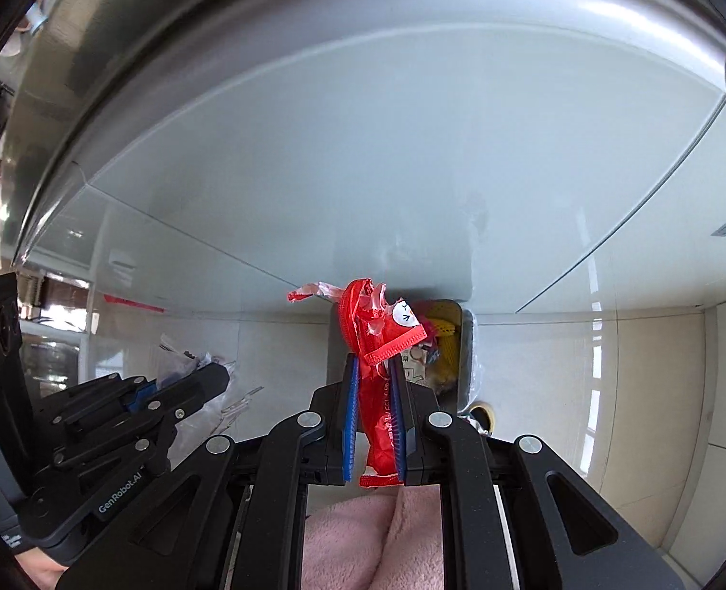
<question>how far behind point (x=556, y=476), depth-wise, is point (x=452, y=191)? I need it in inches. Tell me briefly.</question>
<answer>Depth-wise, point (x=452, y=191) exceeds point (x=556, y=476) by 4.5 inches.</answer>
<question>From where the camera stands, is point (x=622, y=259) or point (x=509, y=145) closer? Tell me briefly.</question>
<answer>Between point (x=622, y=259) and point (x=509, y=145), the one more in the foreground is point (x=509, y=145).</answer>
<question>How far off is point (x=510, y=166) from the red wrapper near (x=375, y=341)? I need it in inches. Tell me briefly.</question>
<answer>The real-world distance between the red wrapper near (x=375, y=341) and point (x=510, y=166) is approximately 4.4 inches.</answer>
